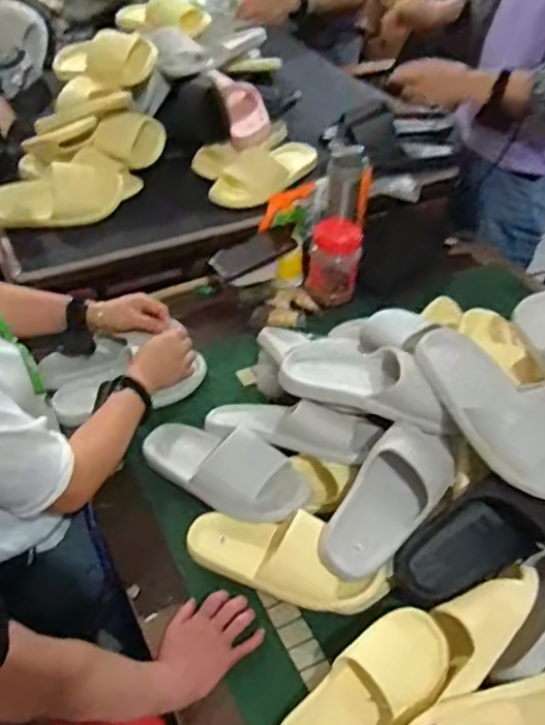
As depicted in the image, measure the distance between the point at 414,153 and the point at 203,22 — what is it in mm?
536

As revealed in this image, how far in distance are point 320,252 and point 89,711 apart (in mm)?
861

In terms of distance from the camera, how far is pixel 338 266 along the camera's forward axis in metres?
1.19

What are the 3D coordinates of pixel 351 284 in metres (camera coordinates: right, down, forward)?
(0.141, -0.133, 1.243)

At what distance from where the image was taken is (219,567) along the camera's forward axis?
80.3cm

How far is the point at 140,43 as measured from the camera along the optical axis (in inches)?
49.24

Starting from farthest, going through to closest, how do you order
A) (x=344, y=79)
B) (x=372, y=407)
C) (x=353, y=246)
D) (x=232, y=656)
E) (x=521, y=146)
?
(x=344, y=79) > (x=521, y=146) > (x=353, y=246) > (x=372, y=407) > (x=232, y=656)

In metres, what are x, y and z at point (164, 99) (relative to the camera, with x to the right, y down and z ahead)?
(-0.213, -0.491, 1.327)

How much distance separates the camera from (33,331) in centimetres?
103.1

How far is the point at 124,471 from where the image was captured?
0.91m

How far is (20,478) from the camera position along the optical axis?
74.0 cm

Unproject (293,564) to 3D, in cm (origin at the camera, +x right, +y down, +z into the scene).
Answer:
(2.5, 25.3, 76.8)

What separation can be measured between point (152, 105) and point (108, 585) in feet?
2.99

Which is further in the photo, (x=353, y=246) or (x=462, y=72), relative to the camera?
(x=462, y=72)

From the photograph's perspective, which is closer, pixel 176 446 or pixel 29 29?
pixel 176 446

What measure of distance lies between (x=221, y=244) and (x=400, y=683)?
836 mm

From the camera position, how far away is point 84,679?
533 millimetres

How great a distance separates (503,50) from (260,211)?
0.51m

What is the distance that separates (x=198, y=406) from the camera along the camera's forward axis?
1.04 metres

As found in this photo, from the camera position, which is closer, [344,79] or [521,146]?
[521,146]

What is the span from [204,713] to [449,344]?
0.56m

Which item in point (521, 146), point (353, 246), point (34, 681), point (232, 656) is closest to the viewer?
point (34, 681)

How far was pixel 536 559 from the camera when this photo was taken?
749mm
